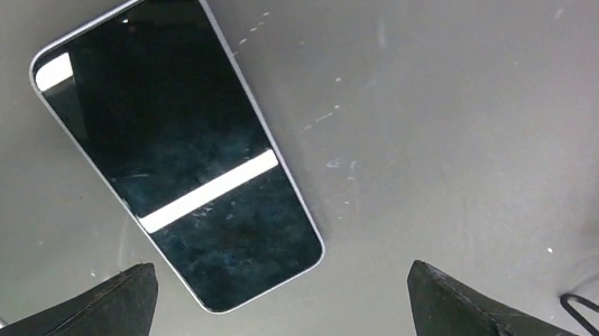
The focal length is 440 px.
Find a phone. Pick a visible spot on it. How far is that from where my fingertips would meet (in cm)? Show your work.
Where the fingertips would meet: at (280, 271), depth: about 14.9 cm
Phone: at (176, 147), depth: about 18.3 cm
Ahead = object depth - fingertip depth = 18.3 - 14.9 = 3.4 cm
Right of the fingertips: about -4.3 cm
Down from the fingertips: about -4.7 cm
Total distance = sqrt(ahead^2 + right^2 + down^2) = sqrt(3.4^2 + (-4.3)^2 + (-4.7)^2) = 7.2 cm
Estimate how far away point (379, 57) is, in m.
0.195
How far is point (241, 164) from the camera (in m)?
0.194
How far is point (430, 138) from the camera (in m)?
0.220
